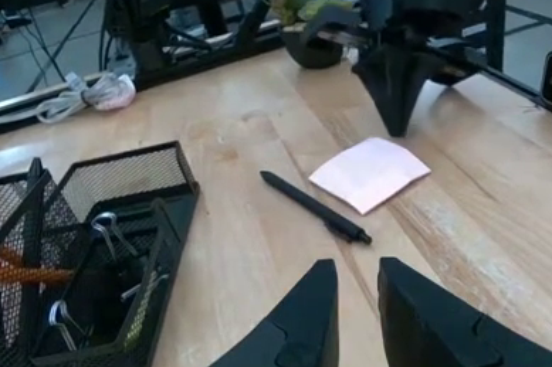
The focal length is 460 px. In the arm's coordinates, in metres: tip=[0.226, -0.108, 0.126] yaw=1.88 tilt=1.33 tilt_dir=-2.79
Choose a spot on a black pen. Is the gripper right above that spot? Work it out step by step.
Black pen: at (342, 228)
Spot straight below the gripper: below the image
Offset right in the image ≈ -0.011 m
Offset up in the image ≈ 0.182 m
Image right, in the arm's axes = (cos(yaw), sin(yaw)) = (cos(1.88), sin(1.88)) = (-0.304, 0.953)
Image up, in the arm's axes = (-sin(yaw), cos(yaw)) = (-0.953, -0.304)
Move = offset right × image right + offset up × image up = -0.011 × (-0.304, 0.953) + 0.182 × (-0.953, -0.304) = (-0.170, -0.066) m
Goal = tip + move = (0.226, -0.108) + (-0.170, -0.066) = (0.056, -0.174) m
Length of the move = √((-0.170)² + (-0.066)²) = 0.182 m
Lined up (within 0.02 m)? 0.182 ≥ 0.02, so no
